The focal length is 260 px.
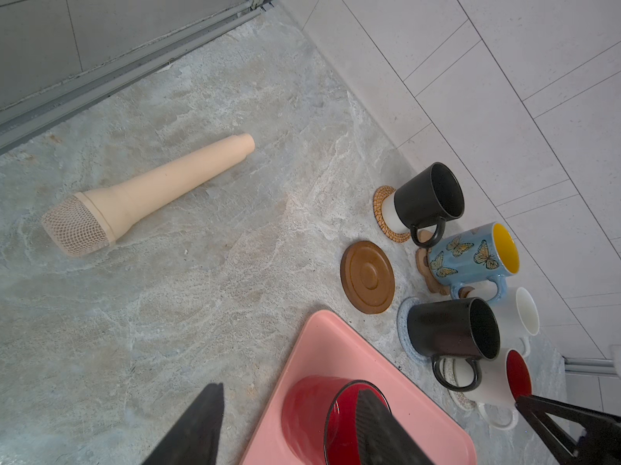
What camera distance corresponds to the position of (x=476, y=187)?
2.034 ft

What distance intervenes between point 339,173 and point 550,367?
76.7 centimetres

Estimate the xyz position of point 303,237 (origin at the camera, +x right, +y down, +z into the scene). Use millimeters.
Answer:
(-12, 8, 382)

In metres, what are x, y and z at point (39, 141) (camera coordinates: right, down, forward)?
(-0.261, -0.083, 0.236)

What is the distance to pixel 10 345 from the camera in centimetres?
18.4

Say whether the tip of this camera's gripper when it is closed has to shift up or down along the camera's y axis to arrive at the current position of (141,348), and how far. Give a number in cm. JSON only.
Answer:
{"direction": "down", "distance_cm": 4.7}

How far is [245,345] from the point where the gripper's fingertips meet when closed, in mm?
219

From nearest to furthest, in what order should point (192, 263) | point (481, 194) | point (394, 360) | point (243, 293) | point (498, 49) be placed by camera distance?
point (192, 263)
point (243, 293)
point (394, 360)
point (498, 49)
point (481, 194)

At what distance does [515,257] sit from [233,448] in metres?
0.514

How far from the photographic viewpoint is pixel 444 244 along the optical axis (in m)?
0.506

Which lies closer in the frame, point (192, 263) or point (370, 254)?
point (192, 263)

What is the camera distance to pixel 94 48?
0.315m

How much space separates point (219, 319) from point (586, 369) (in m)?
1.042

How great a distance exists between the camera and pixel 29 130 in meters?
0.239

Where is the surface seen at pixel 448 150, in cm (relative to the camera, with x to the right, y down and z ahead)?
(29.4, -16.2, 59.5)

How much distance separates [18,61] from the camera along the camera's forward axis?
250 millimetres

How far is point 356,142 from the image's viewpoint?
52.6cm

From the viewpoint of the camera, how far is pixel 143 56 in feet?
1.126

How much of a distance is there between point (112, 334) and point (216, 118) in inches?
10.84

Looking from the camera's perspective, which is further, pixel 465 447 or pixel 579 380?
pixel 579 380

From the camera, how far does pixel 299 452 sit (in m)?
0.258

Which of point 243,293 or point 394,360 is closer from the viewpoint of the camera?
point 243,293

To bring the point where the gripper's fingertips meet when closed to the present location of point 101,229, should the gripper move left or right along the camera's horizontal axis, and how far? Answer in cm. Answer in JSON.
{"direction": "left", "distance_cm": 16.9}

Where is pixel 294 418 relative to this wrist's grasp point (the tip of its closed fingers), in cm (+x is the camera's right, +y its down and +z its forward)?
(-1.0, 13.1, 17.9)

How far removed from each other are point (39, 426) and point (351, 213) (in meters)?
0.428

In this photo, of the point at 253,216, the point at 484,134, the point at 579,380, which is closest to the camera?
the point at 253,216

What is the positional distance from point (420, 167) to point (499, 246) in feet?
0.786
